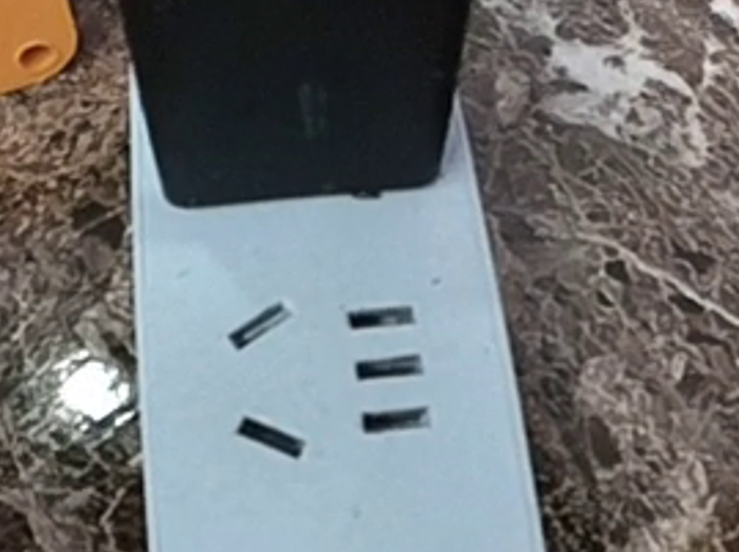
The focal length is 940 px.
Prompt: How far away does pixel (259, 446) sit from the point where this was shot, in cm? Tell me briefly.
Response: The depth of pixel (259, 446) is 10.4 centimeters.

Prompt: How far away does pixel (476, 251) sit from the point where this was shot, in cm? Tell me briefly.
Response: The depth of pixel (476, 251) is 11.5 centimeters.

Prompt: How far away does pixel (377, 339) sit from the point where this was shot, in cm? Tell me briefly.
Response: The depth of pixel (377, 339) is 11.1 centimeters.

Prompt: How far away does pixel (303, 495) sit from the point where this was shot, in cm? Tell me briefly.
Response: The depth of pixel (303, 495) is 10.2 centimeters.

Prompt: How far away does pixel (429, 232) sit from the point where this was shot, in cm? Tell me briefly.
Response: The depth of pixel (429, 232) is 11.6 centimeters.

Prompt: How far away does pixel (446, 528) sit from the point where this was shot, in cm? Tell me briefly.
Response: The depth of pixel (446, 528) is 10.1 centimeters.

